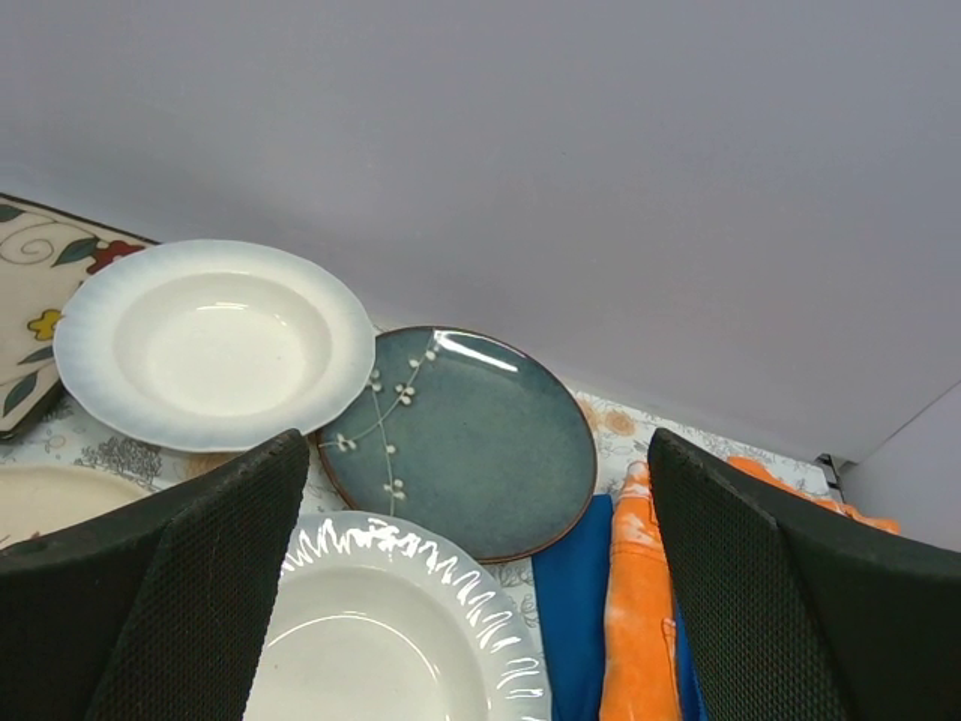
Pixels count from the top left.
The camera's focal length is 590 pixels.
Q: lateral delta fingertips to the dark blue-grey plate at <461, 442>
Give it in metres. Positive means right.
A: -0.014
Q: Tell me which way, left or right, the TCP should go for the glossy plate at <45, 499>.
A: left
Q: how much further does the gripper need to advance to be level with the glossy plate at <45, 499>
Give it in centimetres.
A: 7.5
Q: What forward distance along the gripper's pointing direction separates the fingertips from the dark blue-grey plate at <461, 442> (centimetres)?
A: 16.4
